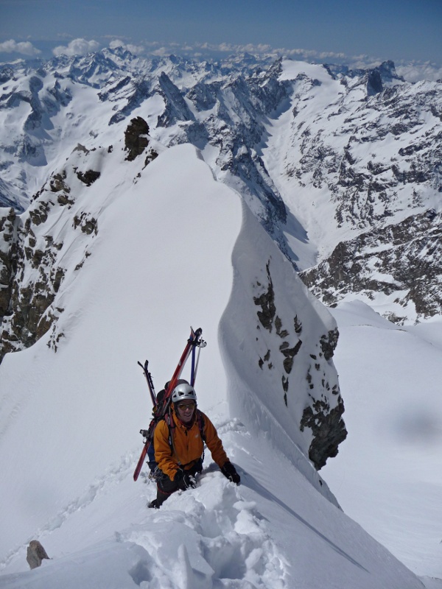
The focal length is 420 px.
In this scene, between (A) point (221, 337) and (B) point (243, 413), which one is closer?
(B) point (243, 413)

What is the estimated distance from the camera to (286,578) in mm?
5430

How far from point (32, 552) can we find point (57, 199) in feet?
130

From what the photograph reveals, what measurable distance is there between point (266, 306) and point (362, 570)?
12.3 metres

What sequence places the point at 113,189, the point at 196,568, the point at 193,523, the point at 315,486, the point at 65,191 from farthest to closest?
the point at 65,191, the point at 113,189, the point at 315,486, the point at 193,523, the point at 196,568

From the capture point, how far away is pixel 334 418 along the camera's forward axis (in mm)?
21594

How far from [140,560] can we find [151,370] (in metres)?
10.8

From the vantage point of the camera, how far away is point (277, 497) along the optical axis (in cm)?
854

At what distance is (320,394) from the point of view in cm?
2067

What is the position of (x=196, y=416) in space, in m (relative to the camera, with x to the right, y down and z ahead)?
(-0.44, 2.18, 7.52)

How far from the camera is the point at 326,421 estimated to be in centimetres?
2086

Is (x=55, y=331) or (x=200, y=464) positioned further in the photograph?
(x=55, y=331)

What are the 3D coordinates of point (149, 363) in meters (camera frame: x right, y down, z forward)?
(-2.65, 2.56, 15.65)

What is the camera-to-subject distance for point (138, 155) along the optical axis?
37000 millimetres

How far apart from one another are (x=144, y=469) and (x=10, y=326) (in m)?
33.3

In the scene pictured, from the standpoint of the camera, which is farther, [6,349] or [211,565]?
[6,349]

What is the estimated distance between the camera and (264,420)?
43.0 ft

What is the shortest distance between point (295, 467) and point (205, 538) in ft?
26.0

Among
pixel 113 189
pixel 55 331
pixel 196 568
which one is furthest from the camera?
pixel 113 189

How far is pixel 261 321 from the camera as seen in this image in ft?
60.6

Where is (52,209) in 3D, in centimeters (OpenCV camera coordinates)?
(-1663, -840, 4153)

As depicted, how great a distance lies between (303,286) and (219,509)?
17.5 meters

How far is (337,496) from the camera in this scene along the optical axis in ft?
94.6
